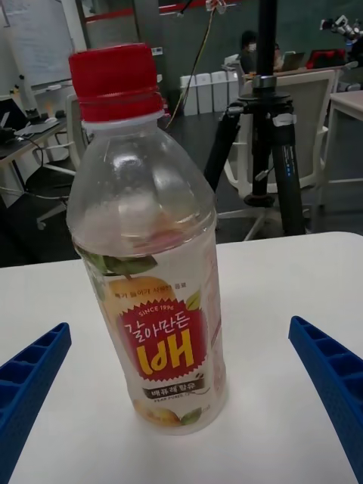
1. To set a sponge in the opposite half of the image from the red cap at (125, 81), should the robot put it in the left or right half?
right
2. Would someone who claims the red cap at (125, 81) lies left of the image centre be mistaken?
no
